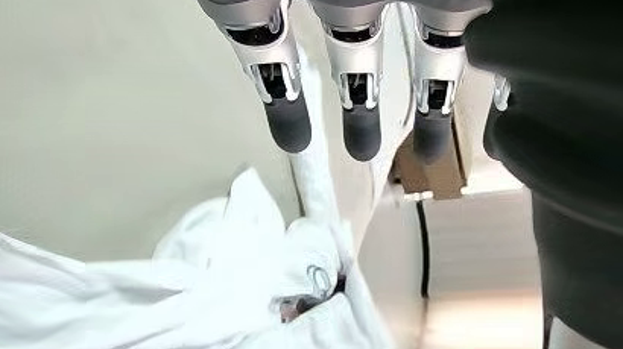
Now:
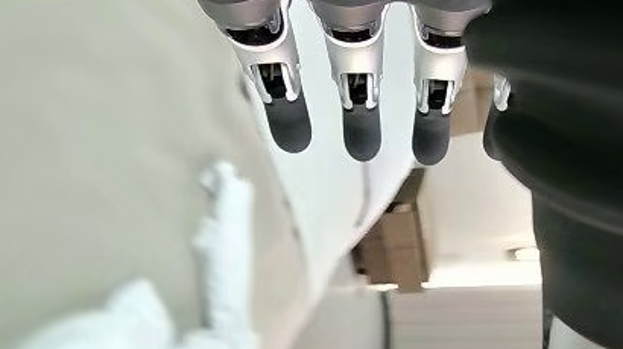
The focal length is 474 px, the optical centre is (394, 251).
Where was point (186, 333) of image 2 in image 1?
[293, 220]
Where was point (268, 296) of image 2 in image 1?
[347, 189]
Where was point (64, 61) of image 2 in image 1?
out of view
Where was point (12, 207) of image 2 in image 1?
[141, 94]
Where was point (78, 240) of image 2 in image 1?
[196, 128]
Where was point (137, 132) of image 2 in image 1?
hidden
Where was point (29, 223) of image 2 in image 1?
[157, 111]
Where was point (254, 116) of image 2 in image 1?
hidden
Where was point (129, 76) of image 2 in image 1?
out of view
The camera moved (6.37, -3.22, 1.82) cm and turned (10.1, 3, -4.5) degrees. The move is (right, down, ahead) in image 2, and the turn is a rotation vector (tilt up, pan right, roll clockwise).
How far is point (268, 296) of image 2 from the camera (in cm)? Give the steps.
In image 1: (347, 189)
Lens distortion: small
Without the rotation = (347, 189) rotated by (-10.1, -3, 4.5) degrees = (324, 268)
Disparity in x = 324 - 268 = 56 px
Pixels from centre = 324 - 394 = -70 px
Depth = (focal length * move right - pixels from centre * move ahead) / disparity = (474 * 6.37 - (-70) * 1.82) / 56 = (3019.38 - (-127.4)) / 56 = 3146.78 / 56 = 56.2 cm
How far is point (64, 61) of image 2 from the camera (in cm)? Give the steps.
In image 1: out of view, so can't triangulate
Depth ~ 32.3 cm
